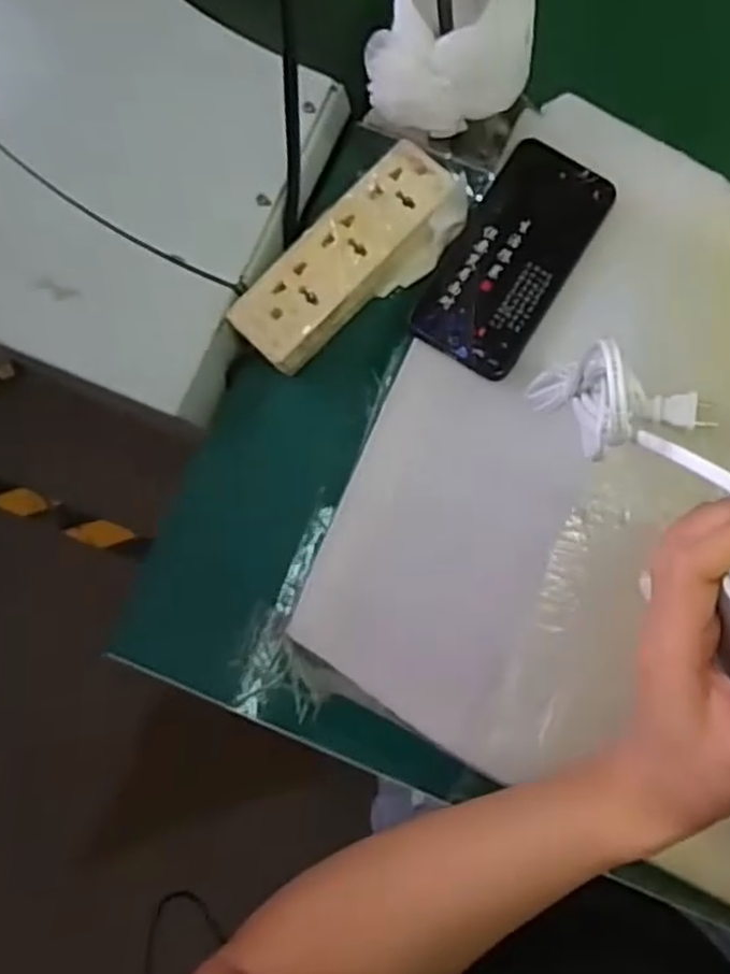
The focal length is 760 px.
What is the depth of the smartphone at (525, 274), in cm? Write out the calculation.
Edges: (572, 158), (450, 356)
True span across the line of sight ≈ 15.2 cm
Span in the image = √((572 − 450)² + (356 − 158)²) = 233 px
Distance from the camera = focal length × true span ÷ span in the image = 760 × 15.2 ÷ 233 = 49.6 cm
